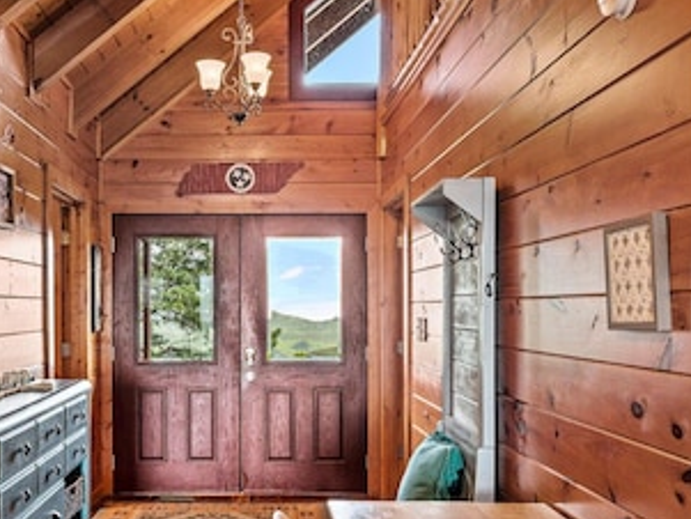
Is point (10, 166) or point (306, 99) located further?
point (306, 99)

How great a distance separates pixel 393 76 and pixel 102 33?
6.18 feet

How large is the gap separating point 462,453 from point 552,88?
1.31m

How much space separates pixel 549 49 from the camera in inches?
90.4

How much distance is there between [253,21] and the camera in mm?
5458

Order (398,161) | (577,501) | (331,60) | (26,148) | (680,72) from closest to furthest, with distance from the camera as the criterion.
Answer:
(680,72) → (577,501) → (26,148) → (398,161) → (331,60)

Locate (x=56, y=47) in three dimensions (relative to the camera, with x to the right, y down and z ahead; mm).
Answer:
(-1423, -1039, 3698)

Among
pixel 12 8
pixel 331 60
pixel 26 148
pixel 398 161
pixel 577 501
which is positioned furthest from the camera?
pixel 331 60

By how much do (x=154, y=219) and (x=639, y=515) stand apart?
14.1 ft

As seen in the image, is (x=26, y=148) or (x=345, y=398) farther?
(x=345, y=398)

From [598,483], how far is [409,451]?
273 cm

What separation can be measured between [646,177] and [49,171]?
3.13 m

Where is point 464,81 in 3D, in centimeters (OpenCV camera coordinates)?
(46, -71, 324)

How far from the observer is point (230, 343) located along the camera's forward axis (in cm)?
540

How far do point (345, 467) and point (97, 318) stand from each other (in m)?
2.03

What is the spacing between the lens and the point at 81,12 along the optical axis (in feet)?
12.2

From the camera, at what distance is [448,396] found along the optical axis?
3.12m

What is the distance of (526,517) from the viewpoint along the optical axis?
2036 millimetres

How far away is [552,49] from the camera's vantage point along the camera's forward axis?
89.7 inches

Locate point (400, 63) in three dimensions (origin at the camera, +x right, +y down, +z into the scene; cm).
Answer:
(30, -114, 469)

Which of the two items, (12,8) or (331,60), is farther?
(331,60)

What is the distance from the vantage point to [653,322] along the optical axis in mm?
1635

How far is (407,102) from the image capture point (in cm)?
453
